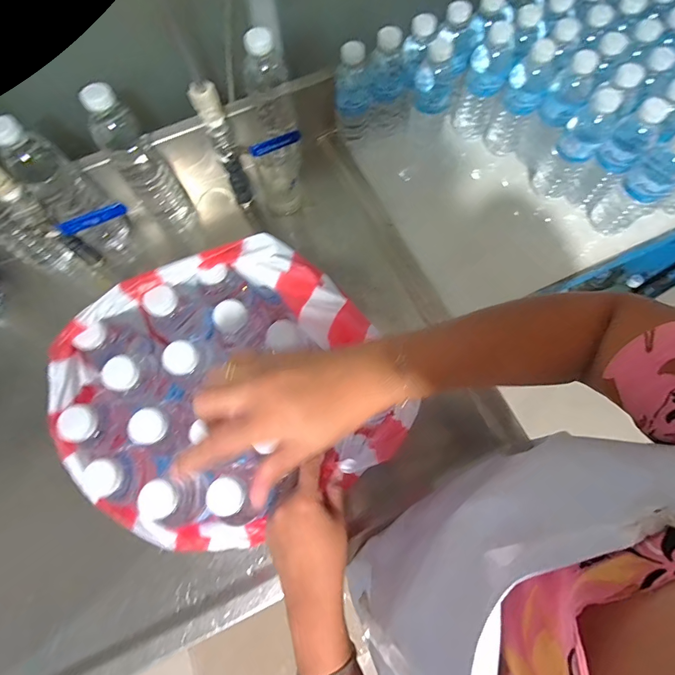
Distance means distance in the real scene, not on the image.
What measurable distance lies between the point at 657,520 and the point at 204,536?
37.0 cm

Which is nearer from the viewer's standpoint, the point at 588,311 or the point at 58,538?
the point at 588,311

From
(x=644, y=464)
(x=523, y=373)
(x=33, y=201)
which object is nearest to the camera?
(x=644, y=464)

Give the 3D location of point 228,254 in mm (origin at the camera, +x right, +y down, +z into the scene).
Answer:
(-113, -86, 397)

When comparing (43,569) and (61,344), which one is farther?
(43,569)

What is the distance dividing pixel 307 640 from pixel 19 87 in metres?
0.74

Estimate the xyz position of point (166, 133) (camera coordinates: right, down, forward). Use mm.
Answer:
(-245, -291, 548)

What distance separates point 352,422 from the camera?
10.72 inches

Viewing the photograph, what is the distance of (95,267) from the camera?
1.960 ft

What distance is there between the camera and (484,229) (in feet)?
2.12

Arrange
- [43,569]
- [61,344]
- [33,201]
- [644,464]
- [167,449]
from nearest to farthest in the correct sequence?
[644,464]
[61,344]
[167,449]
[33,201]
[43,569]

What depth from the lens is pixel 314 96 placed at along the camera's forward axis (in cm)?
65.8

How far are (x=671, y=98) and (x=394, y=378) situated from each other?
1.903 ft

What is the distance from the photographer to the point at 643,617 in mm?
166

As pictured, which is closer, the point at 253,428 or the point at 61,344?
the point at 253,428

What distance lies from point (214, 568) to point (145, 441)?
0.21 metres

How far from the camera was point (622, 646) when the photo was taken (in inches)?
6.47

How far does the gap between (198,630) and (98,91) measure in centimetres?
61.7

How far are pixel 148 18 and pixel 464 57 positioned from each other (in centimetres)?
46.7

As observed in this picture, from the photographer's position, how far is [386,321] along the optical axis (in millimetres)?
544

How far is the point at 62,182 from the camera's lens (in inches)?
19.46

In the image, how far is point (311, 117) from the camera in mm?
675

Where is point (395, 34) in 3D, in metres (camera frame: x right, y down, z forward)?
(0.083, -0.435, 0.552)
